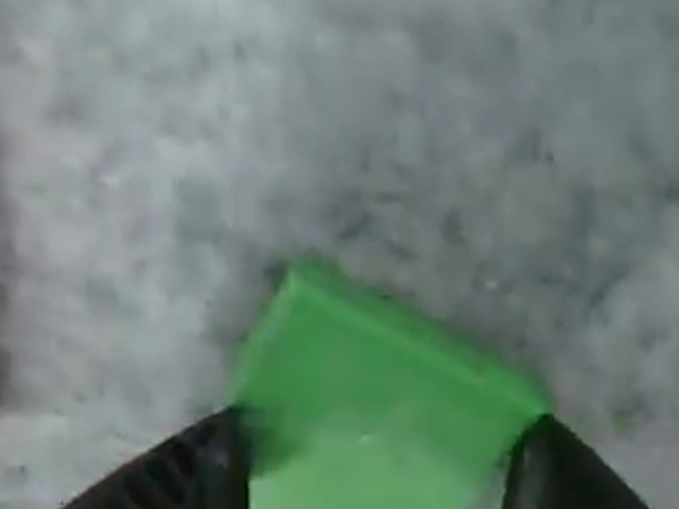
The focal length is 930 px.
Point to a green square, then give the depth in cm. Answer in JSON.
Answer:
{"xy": [385, 426], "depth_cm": 12.5}

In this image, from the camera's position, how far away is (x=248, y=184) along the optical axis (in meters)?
0.121

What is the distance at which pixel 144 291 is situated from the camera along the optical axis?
0.418ft

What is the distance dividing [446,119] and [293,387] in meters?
0.040

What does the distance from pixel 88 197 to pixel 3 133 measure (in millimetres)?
13

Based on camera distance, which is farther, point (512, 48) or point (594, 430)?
point (594, 430)

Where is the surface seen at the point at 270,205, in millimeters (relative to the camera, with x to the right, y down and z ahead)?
(-9, -6, 122)

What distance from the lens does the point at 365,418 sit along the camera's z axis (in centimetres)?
12.4

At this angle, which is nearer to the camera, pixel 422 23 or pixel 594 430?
pixel 422 23

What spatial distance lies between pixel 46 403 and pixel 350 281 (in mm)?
50

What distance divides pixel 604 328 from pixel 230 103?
5.9 cm

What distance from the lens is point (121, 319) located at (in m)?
0.129

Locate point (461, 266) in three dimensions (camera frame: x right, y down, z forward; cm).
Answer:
(1.6, 0.2, 12.6)

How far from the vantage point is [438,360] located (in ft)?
0.396

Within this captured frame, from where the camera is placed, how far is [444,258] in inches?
4.93

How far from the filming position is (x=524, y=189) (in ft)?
0.397

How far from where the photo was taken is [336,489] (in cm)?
12.9
